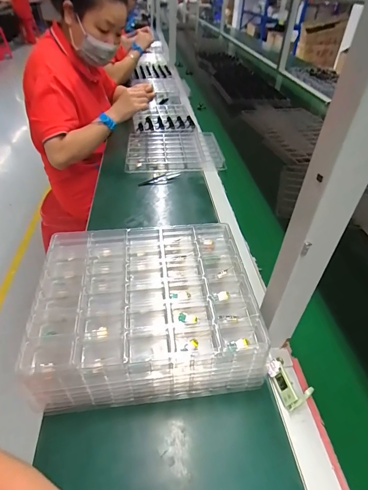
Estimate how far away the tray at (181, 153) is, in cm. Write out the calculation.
Endpoints: (125, 157), (223, 154)
Real size ≈ 31.8 cm
Size in the image = √((223 - 125)² + (157 - 154)²) = 98 px
Focal length ≈ 300 px
Depth = focal length · real size / size in the image = 300 · 31.8 / 98 = 97.3 cm
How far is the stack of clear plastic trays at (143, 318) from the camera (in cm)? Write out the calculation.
Endpoints: (22, 340), (270, 340)
Real size ≈ 37.7 cm
Size in the image = 270 - 22 = 248 px
Depth = focal length · real size / size in the image = 300 · 37.7 / 248 = 45.6 cm
